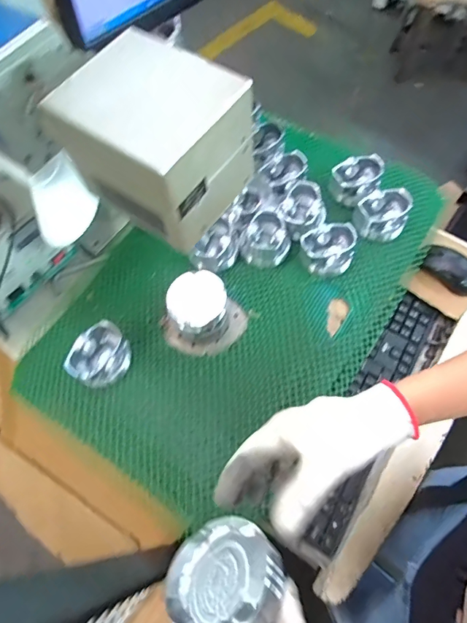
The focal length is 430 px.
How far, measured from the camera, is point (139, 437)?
22.97 inches

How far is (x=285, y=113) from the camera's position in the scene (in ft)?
6.66

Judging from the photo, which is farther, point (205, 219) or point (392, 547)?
point (392, 547)

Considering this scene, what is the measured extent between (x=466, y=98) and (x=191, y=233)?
190.3 centimetres

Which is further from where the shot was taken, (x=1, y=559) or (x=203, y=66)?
(x=1, y=559)

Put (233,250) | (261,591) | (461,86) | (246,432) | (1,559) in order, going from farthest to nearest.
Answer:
(461,86), (1,559), (233,250), (246,432), (261,591)

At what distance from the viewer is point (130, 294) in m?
0.68

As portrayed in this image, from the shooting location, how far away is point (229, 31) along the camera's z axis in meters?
2.01

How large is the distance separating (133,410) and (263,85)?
179.2 centimetres

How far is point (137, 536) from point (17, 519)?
0.59 m

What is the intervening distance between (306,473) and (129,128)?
271 mm

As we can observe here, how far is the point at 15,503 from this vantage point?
4.006ft

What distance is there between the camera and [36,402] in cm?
61.9

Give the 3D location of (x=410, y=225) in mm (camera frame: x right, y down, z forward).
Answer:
(297, -145, 716)

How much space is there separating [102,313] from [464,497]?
1.769ft

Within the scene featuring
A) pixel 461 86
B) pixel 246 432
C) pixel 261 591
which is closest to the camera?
pixel 261 591

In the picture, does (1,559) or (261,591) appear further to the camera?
(1,559)

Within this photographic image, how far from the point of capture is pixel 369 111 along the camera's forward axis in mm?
1964

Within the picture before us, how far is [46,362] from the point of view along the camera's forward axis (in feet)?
2.09

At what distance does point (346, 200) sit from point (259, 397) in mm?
373

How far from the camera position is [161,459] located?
22.41 inches

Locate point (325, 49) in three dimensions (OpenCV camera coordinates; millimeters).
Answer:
(414, -1184, 1929)

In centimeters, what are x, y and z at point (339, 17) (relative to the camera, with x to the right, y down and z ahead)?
(51.5, -142.5, 206.9)
